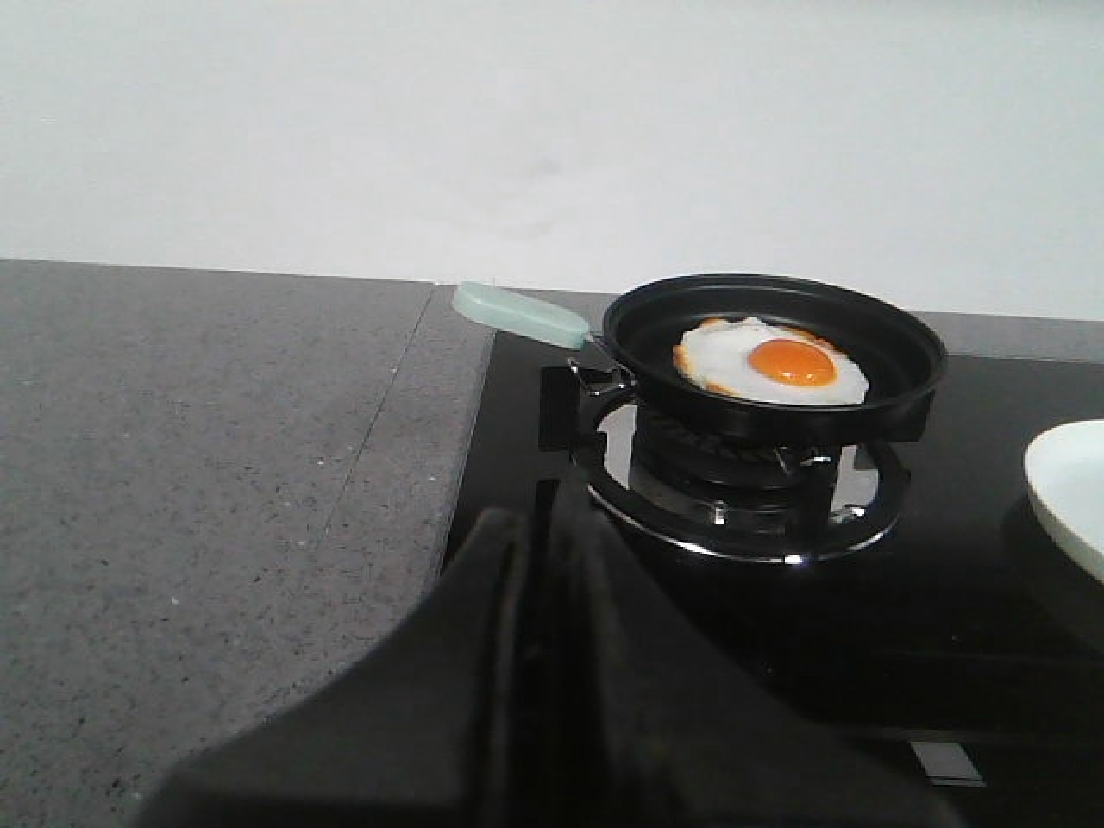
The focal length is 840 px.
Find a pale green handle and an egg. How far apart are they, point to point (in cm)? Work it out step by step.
Pale green handle: at (501, 309), depth ≈ 37.0 cm
Egg: at (756, 361), depth ≈ 42.5 cm
Offset across the image ≈ 12.7 cm
Depth offset = 42.5 − 37.0 = 5.5 cm
Distance = √(offset across the image² + depth offset²) = √(12.7² + 5.5²) = 13.8 cm
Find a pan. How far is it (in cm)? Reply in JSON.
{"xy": [899, 352], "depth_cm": 44.1}
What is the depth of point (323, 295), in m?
0.687
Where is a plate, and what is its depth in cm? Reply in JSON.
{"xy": [1063, 457], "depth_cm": 47.2}
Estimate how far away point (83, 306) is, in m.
0.645
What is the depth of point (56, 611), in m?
0.356
